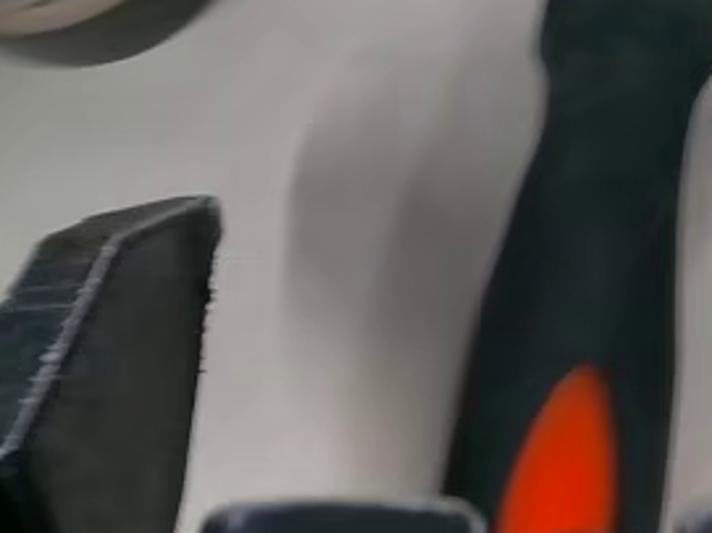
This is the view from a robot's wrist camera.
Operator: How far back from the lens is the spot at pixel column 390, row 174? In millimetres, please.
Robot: About 122 mm from the camera.
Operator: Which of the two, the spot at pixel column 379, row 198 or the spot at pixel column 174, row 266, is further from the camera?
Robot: That's the spot at pixel column 379, row 198.
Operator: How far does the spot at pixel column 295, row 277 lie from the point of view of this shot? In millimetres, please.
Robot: 123 mm.
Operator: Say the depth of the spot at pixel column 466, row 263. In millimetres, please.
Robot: 120 mm, roughly.
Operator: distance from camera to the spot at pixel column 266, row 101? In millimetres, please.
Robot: Depth: 125 mm.
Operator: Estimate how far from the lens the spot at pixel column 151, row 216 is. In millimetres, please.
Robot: 88 mm.
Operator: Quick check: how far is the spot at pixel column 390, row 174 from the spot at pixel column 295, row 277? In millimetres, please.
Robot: It comes to 16 mm.
